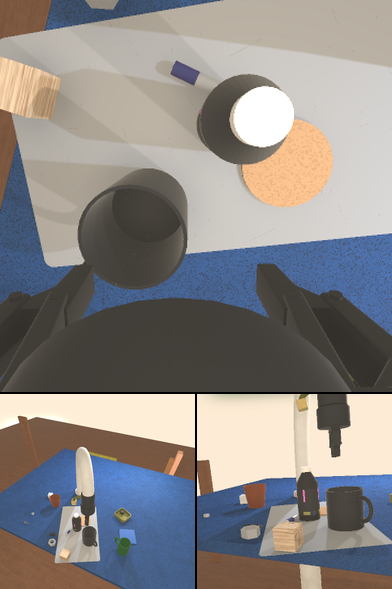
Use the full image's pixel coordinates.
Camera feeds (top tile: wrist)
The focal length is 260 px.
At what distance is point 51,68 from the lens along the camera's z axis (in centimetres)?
25.1

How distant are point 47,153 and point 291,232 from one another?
283 mm

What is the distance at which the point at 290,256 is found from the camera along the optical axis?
1.020 feet

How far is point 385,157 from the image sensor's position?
28.6 cm

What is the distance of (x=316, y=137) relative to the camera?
0.899 ft

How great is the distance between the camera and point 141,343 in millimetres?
40

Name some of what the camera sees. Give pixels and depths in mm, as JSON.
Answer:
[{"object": "bottle", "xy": [249, 119], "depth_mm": 133}, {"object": "battery", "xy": [194, 77], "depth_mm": 246}, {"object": "coaster", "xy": [292, 168], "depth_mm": 281}, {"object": "block", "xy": [20, 88], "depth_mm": 214}, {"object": "mug", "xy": [136, 230], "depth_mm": 293}]

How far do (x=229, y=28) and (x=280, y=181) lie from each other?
6.40 inches

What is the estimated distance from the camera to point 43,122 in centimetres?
26.4

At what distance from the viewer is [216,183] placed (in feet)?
0.941

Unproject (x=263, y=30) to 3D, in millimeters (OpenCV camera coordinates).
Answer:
(65, -163, 250)

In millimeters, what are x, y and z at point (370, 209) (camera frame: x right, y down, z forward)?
(184, 13, 299)

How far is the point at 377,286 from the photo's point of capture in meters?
0.323
